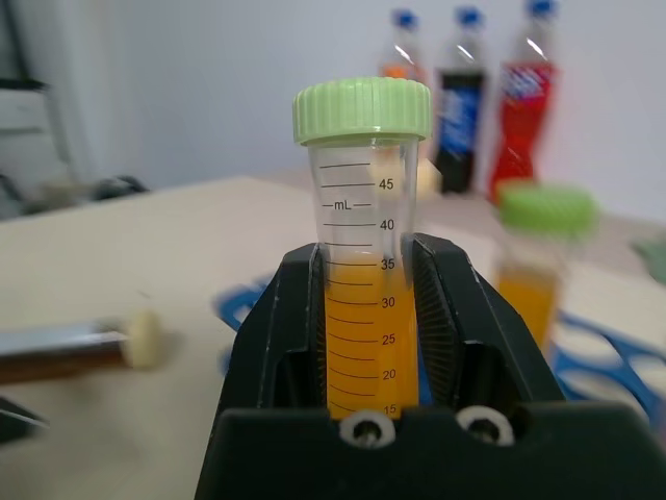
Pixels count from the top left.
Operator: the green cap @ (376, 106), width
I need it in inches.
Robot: Approximately 0.5 inches.
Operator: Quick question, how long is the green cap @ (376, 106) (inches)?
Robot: Approximately 1.3 inches.
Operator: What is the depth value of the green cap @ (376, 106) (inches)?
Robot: Approximately 3.3 inches.
